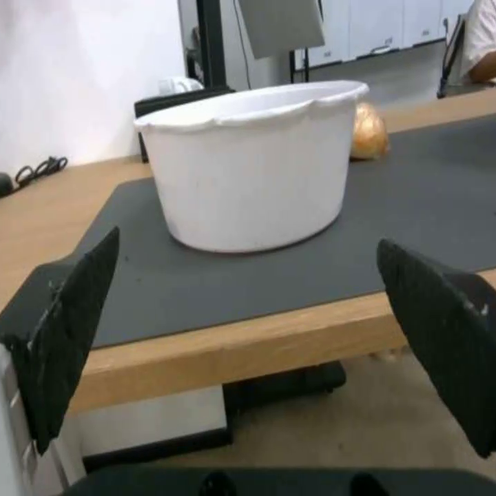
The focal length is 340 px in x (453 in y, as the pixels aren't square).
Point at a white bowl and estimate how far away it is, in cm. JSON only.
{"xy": [249, 164], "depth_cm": 26.9}
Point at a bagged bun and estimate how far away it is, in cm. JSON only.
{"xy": [371, 138], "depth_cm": 47.5}
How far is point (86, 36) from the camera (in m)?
0.764
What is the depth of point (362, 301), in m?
0.239
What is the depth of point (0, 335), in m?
0.078
